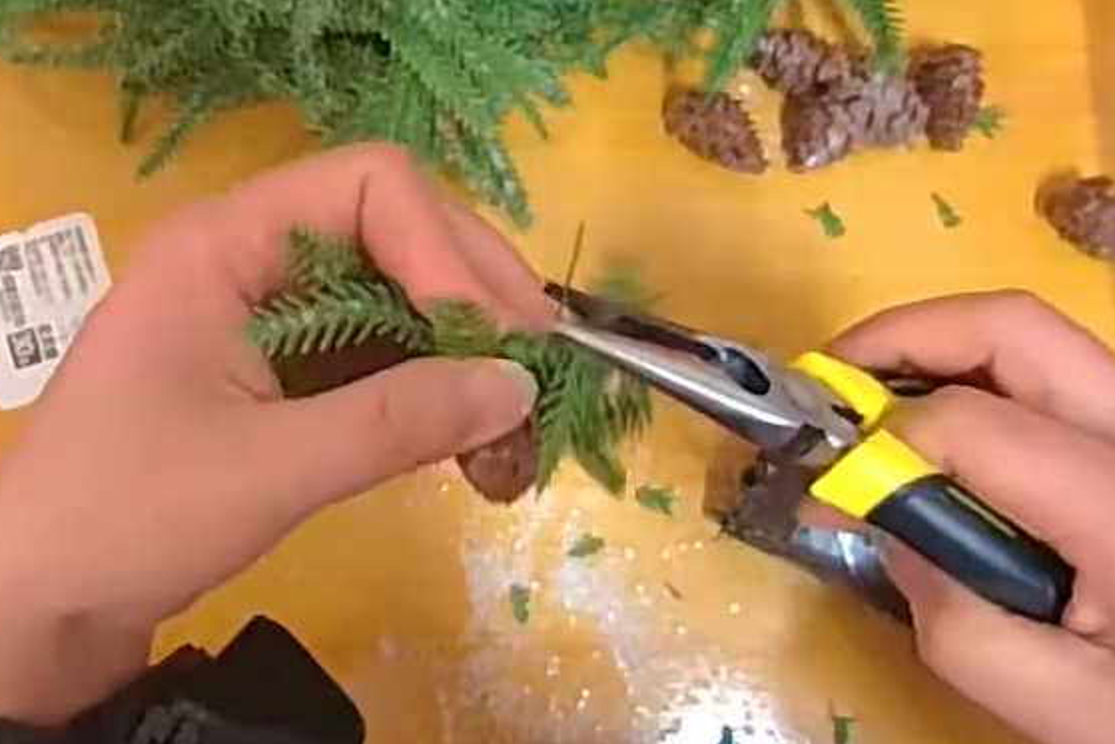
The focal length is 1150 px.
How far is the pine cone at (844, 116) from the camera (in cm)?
39.5
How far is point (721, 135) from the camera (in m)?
0.39
